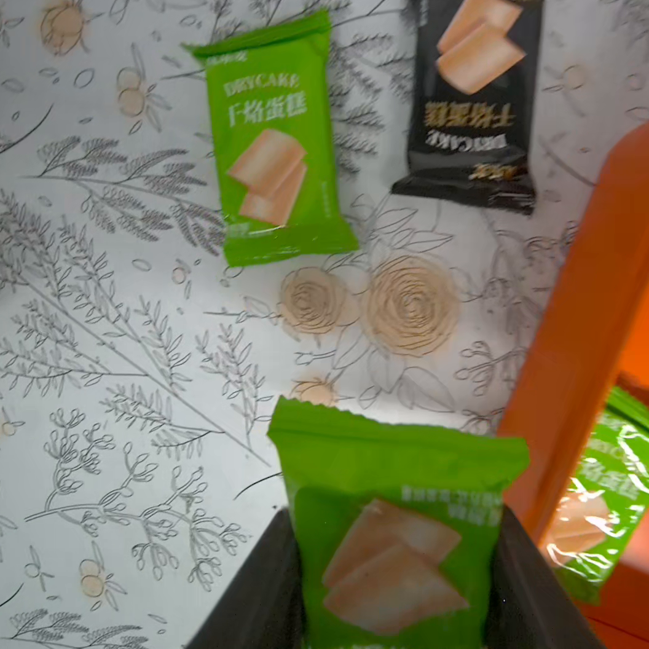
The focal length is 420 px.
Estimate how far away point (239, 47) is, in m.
0.15
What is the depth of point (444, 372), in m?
0.17
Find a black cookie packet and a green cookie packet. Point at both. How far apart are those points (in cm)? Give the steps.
Black cookie packet: at (479, 8), depth ~ 14.3 cm
Green cookie packet: at (266, 67), depth ~ 14.9 cm
Difference across the image ~ 7.7 cm
Depth difference = 14.9 - 14.3 = 0.6 cm
Straight-line distance = sqrt(difference across the image**2 + depth difference**2) = sqrt(7.7**2 + 0.6**2) = 7.7 cm
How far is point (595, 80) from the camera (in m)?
0.16
